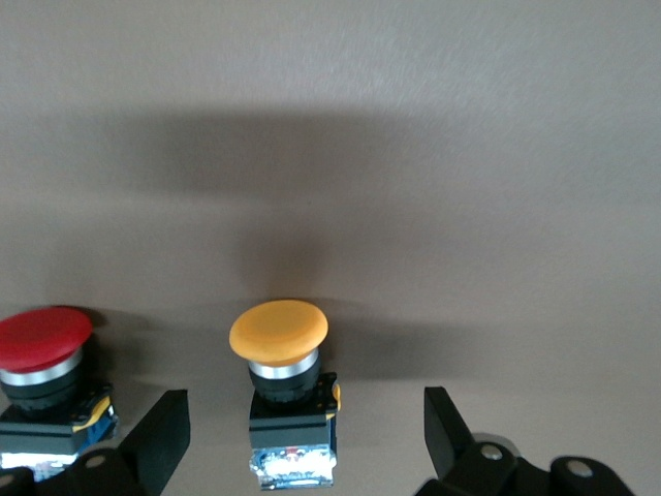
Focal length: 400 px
If x increases rightward in the image, is the image x of the metal bolt at column 490, row 452 minus the image x of the yellow button at column 274, row 335 negative or positive?
Positive
From the camera's view, does putting your hand on the left side of the metal bolt at column 490, row 452 and pushing move the metal bolt at column 490, row 452 toward the yellow button at column 274, row 335?
No
